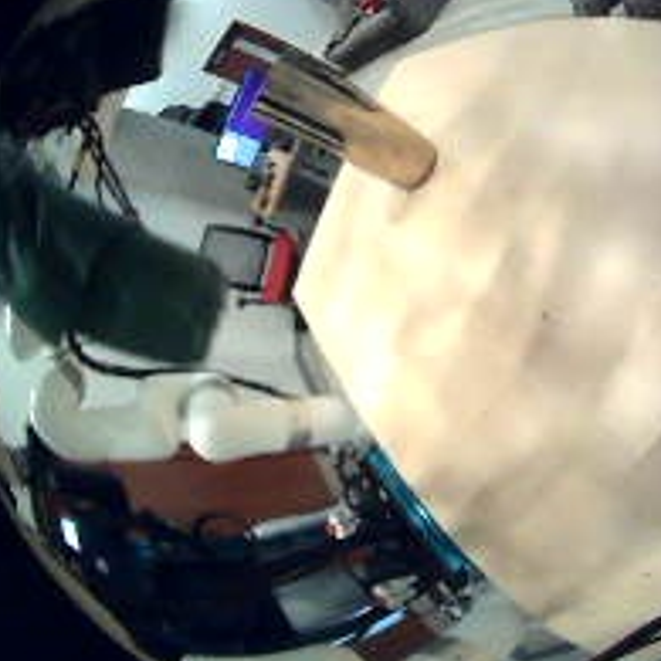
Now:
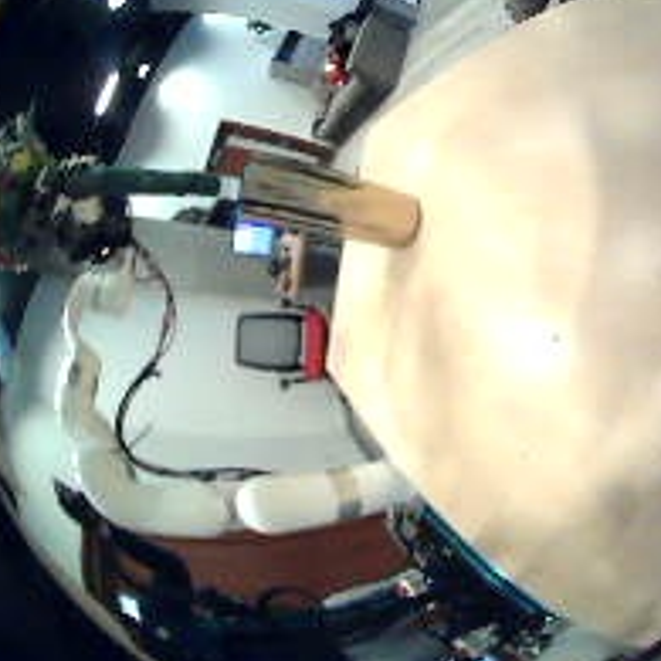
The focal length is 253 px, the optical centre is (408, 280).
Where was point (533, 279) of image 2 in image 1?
[534, 254]
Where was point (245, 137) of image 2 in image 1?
[254, 42]
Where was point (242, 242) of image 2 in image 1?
[225, 150]
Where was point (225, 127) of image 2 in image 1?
[236, 28]
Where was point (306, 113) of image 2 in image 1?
[325, 32]
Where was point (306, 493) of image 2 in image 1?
[258, 420]
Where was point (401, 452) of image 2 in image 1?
[357, 390]
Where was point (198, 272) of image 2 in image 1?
[173, 172]
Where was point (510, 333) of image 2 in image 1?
[497, 299]
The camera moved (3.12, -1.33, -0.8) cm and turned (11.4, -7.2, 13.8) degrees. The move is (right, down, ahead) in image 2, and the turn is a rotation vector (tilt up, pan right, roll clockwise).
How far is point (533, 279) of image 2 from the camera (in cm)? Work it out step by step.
Same point in image 1: (534, 254)
Lens distortion: too large to triangulate
Depth by eye ≈ 24.6 cm
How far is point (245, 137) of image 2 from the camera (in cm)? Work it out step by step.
Same point in image 1: (254, 42)
Lens distortion: too large to triangulate
Depth by eye ≈ 322.9 cm
